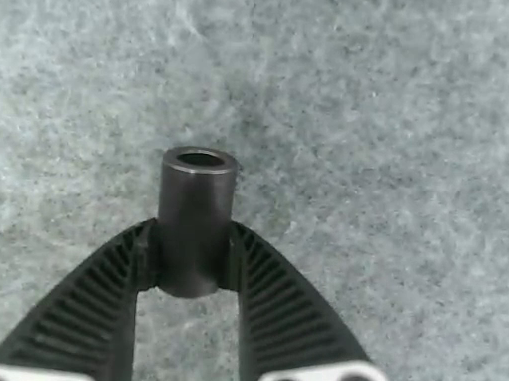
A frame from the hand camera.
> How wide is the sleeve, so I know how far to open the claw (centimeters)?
2.0 cm.
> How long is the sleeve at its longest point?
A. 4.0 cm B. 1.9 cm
A
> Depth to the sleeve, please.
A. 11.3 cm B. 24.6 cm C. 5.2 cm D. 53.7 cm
A
